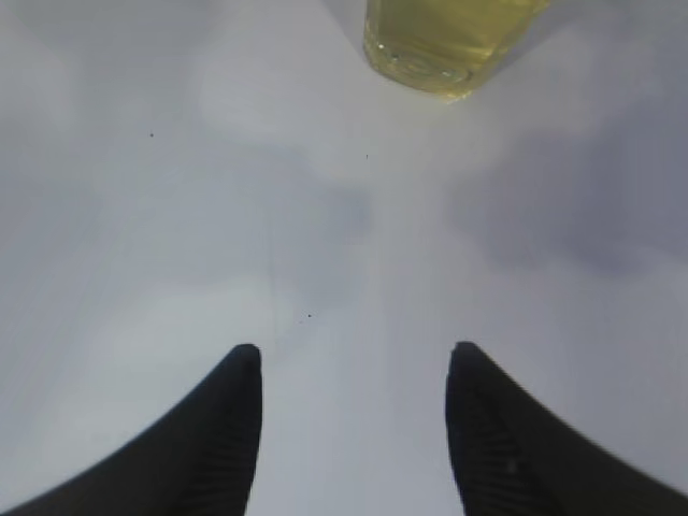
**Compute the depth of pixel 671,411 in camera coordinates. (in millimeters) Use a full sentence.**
In camera coordinates, pixel 671,411 has a depth of 251 millimeters.

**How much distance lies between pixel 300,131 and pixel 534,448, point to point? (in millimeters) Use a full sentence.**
The Euclidean distance from pixel 300,131 to pixel 534,448 measures 202 millimeters.

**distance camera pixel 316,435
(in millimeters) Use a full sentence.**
The depth of pixel 316,435 is 254 millimeters.

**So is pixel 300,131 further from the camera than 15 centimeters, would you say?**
Yes.

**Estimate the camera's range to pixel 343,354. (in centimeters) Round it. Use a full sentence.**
Measured from the camera, pixel 343,354 is 25 centimeters away.

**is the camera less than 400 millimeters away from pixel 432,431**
Yes.

